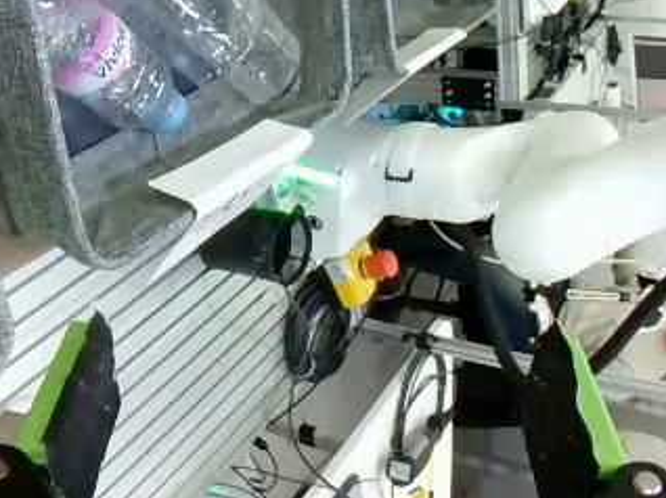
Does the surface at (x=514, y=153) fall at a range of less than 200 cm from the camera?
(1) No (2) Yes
2
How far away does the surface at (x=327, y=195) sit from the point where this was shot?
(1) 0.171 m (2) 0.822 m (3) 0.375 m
2
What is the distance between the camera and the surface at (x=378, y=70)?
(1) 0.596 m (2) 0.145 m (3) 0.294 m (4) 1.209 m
1
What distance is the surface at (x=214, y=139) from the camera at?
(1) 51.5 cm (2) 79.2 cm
1
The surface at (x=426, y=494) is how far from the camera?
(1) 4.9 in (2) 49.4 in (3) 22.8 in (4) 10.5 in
2
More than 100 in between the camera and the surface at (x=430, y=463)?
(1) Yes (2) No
2
